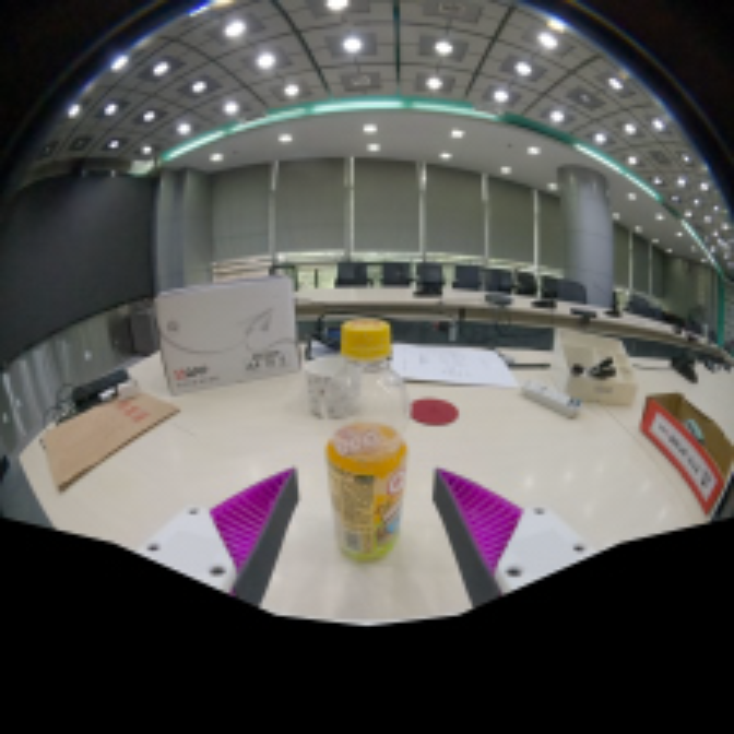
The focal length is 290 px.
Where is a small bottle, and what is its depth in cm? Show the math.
Pixel: (368, 453)
Edges: (332, 437), (401, 440)
Size in the image = sqrt((401 - 332)^2 + (440 - 437)^2) = 69 px
Physical size: about 4.5 cm
Depth = focal length * physical size / size in the image = 290 * 4.5 / 69 = 18.9 cm
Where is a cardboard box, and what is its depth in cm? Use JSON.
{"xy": [217, 335], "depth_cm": 54.4}
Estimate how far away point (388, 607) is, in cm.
17.2
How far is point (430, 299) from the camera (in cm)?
188.0
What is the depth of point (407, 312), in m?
1.826
